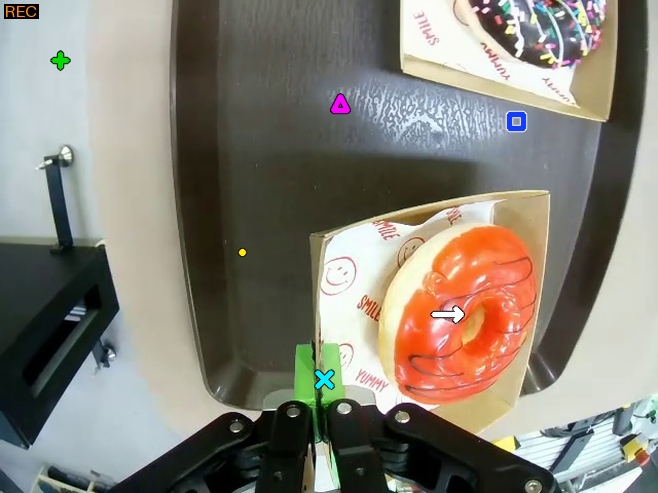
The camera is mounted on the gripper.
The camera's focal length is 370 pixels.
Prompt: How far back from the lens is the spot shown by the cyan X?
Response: Approx. 4.7 inches.

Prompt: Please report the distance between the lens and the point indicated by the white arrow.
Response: Approx. 5.9 inches.

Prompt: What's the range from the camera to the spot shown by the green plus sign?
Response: Approx. 33.1 inches.

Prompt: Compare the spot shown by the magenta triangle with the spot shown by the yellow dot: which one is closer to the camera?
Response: The spot shown by the magenta triangle.

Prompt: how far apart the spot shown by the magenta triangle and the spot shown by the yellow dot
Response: Approx. 4.2 inches.

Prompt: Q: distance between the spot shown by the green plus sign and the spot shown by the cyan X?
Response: Approx. 50.6 inches.

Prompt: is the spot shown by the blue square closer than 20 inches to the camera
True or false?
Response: True.

